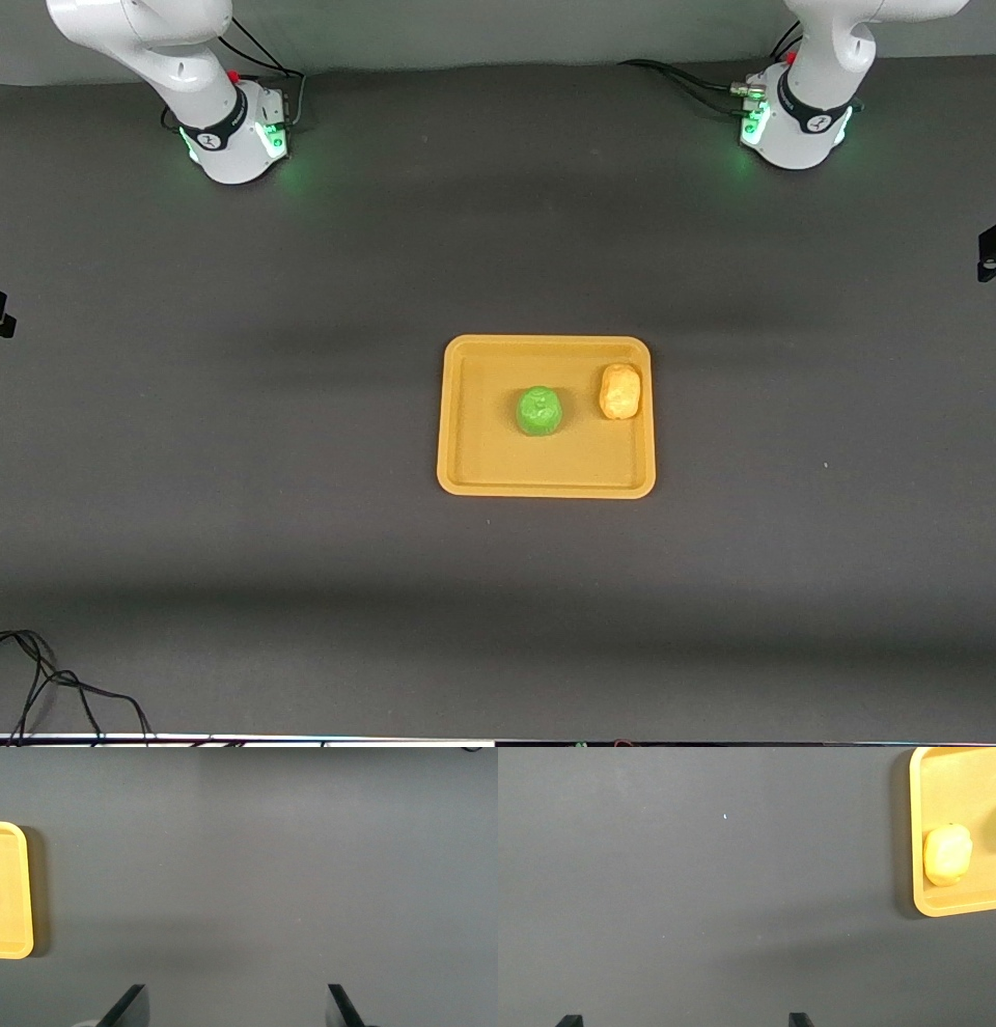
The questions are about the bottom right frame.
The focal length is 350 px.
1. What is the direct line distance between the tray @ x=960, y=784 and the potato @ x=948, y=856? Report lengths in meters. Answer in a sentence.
That's roughly 0.117 m.
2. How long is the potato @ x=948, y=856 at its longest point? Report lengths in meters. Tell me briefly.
Somewhere around 0.089 m.
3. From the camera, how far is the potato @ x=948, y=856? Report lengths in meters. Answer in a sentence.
That's 0.501 m.
